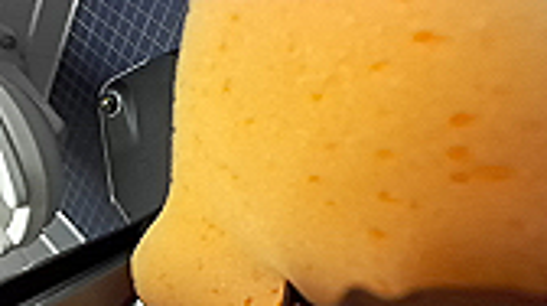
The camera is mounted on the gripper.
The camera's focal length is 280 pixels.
(1) Distance of the surface at column 37, row 167 from the lens in centimetres? Digits only.
Solution: 58
(2) Distance of the surface at column 135, row 112 from the lens in centimetres? Digits only.
Solution: 57
(3) Distance of the surface at column 47, row 203 from the lens in centimetres? Digits only.
Solution: 60
(4) Distance of the surface at column 148, row 206 from the lens in centimetres? Digits only.
Solution: 55
(5) Distance of the surface at column 34, row 138 from the lens in centimetres? Digits only.
Solution: 58
(6) Distance of the surface at column 17, row 232 from the lens in centimetres? Digits only.
Solution: 59
(7) What's the distance to the surface at column 27, row 180 from the camera position in centimetres? Digits only.
Solution: 58
(8) Judging from the image, how far is the surface at column 27, row 180 from the surface at column 17, row 232 in centimetres? Digits only.
Solution: 11
